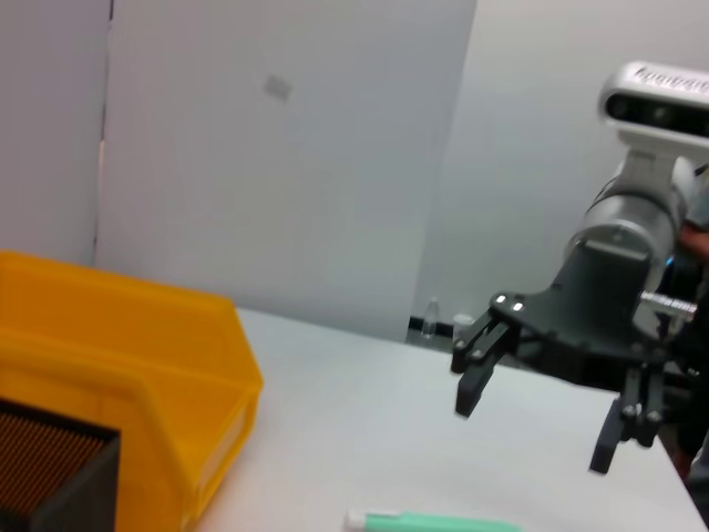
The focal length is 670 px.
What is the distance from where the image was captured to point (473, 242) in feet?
8.603

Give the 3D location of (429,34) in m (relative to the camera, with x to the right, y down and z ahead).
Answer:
(0.089, -0.252, 0.732)

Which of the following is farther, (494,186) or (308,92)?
(494,186)

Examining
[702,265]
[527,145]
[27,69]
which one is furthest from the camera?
[527,145]

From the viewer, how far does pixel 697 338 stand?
6.990 feet

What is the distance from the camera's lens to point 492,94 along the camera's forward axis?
7.980 ft

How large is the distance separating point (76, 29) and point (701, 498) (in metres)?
1.600

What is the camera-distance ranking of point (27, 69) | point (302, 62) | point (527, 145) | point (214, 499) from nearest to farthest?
point (214, 499) → point (27, 69) → point (302, 62) → point (527, 145)

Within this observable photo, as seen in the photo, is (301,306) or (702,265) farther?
(702,265)

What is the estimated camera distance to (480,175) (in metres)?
2.535

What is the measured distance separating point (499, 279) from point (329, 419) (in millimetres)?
2159

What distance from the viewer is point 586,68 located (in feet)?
7.744

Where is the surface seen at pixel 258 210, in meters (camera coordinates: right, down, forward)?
(-0.106, -0.070, 0.806)

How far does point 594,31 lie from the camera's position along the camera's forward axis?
2317mm

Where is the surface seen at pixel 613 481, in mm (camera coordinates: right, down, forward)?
(223, 179, 571)

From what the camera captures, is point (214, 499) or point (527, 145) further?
point (527, 145)

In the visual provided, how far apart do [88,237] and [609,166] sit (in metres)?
2.097

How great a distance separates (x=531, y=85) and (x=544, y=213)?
0.472 m

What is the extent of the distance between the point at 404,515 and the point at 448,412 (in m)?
0.188

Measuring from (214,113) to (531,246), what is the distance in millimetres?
2012

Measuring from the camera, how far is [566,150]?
2.462 meters

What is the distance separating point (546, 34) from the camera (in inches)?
92.11

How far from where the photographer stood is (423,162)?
77.0cm
